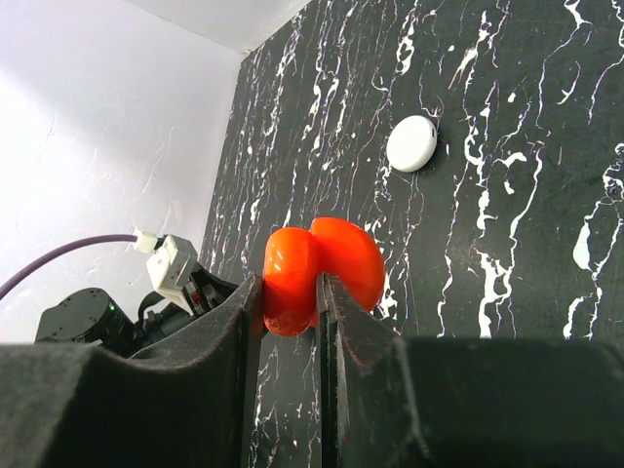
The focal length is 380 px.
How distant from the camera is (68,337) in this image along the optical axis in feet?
1.062

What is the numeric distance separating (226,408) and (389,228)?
300 millimetres

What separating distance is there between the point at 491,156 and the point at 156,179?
2.357 feet

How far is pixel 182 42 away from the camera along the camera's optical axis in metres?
0.828

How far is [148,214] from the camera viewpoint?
81.9cm

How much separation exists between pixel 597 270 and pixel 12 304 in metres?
0.883

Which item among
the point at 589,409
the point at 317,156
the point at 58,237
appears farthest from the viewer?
the point at 58,237

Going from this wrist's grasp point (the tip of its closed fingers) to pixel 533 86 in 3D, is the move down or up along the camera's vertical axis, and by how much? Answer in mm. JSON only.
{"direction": "up", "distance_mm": 121}

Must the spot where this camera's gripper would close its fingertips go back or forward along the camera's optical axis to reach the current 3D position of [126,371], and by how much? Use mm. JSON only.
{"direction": "back", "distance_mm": 110}

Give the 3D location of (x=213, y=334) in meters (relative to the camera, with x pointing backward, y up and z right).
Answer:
(-0.084, -0.021, -0.022)

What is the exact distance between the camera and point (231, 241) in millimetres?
700

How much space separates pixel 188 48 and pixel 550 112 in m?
0.800

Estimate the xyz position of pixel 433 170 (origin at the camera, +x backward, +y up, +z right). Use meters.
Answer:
(-0.324, 0.057, 0.102)

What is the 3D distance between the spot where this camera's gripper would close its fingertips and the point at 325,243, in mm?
20

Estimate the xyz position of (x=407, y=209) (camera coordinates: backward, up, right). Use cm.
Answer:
(-34.2, 2.5, 8.4)

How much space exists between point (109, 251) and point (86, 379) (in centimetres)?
85.3

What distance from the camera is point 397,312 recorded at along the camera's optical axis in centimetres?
32.9

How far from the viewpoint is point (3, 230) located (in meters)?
0.695

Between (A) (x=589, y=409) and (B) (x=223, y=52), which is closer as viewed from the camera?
(A) (x=589, y=409)

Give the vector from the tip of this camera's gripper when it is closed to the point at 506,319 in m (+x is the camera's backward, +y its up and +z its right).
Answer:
(-0.098, -0.036, 0.134)

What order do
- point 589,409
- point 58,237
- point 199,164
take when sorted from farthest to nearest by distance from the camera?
point 199,164 > point 58,237 > point 589,409

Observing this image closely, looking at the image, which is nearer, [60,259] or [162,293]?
[162,293]

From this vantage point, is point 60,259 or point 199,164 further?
point 199,164

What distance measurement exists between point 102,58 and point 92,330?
2.134 feet

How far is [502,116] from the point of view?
27.8cm

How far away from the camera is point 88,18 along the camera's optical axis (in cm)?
73.8

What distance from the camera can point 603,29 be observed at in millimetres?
231
